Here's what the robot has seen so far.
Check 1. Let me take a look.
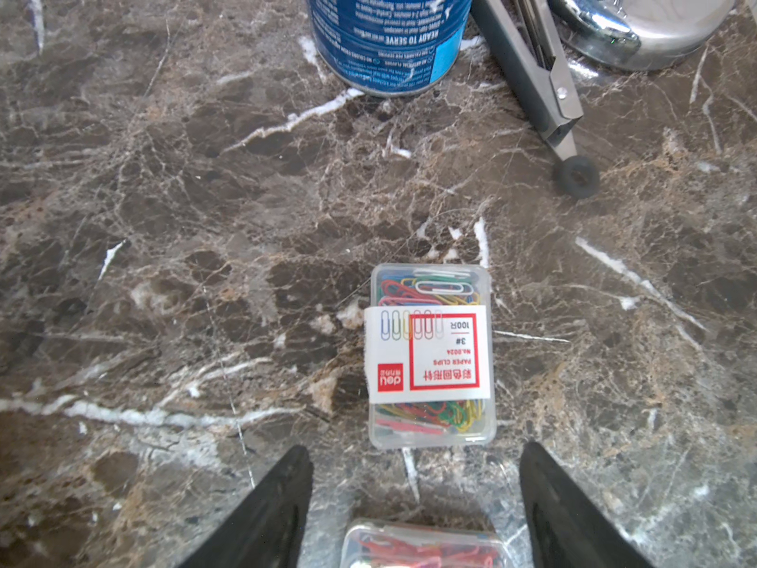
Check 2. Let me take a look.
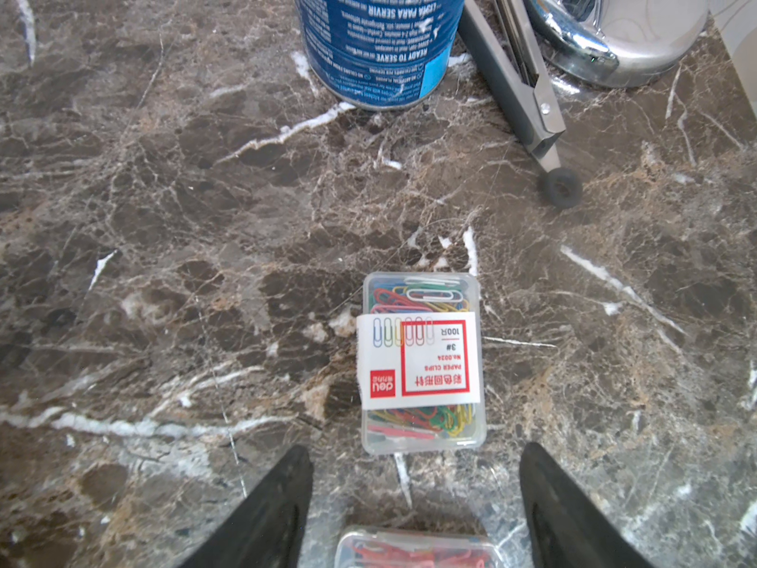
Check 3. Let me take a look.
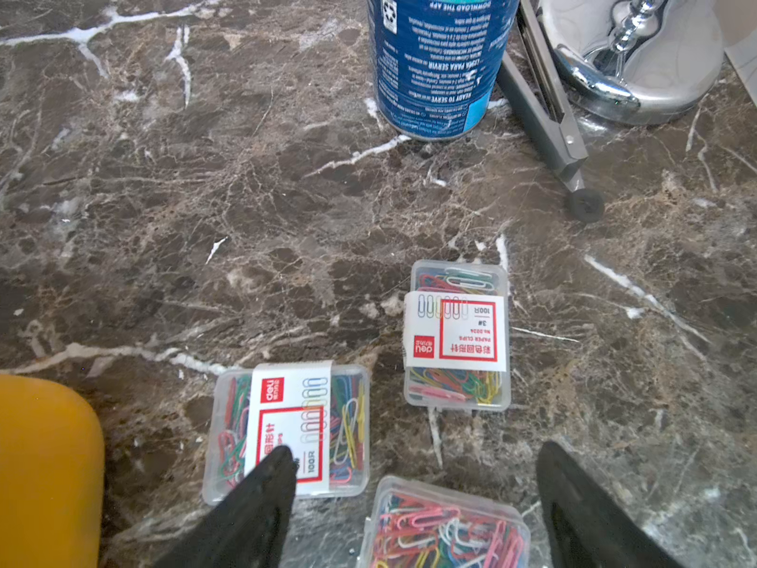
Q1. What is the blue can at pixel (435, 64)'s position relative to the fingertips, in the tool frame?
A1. 1 centimeter to the right, then 11 centimeters up, then 14 centimeters forward

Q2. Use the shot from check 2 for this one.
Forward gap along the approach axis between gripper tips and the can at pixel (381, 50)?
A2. ~11 centimeters

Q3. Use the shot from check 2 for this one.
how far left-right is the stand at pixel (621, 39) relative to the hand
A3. 12 centimeters to the right

